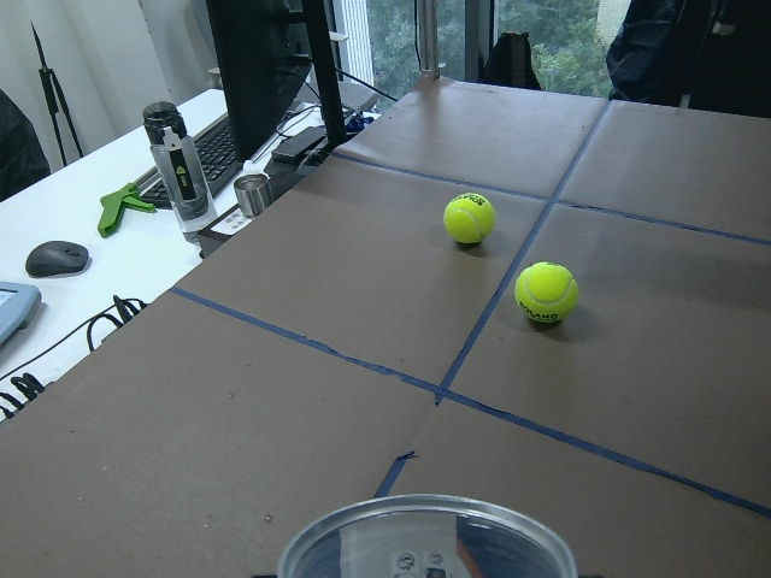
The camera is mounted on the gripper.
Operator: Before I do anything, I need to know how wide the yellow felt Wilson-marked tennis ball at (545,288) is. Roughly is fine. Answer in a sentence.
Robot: The true width of the yellow felt Wilson-marked tennis ball at (545,288) is 3 inches.
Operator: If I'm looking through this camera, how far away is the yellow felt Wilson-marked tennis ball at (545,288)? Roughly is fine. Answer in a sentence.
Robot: The yellow felt Wilson-marked tennis ball at (545,288) has a depth from the camera of 24 inches.
